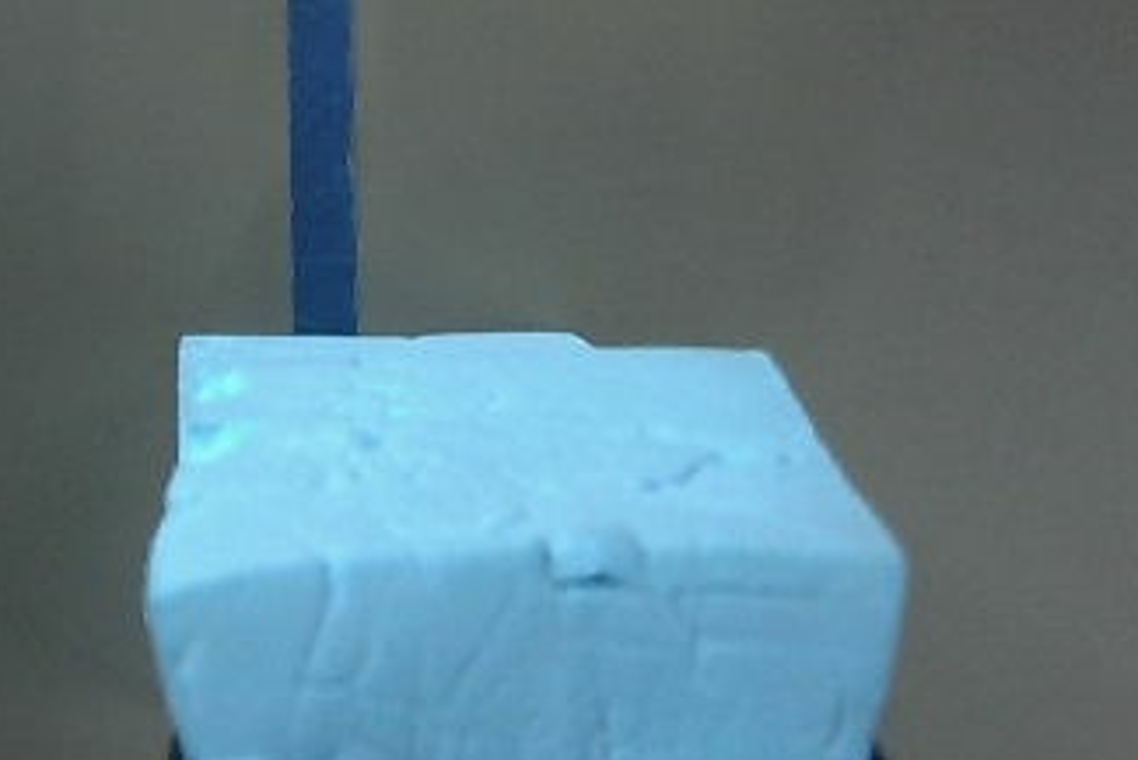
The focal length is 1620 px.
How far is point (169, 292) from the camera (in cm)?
24.8
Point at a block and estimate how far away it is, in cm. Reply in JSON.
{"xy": [523, 618], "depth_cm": 12.6}
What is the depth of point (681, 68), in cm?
25.1
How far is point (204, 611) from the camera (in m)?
0.124
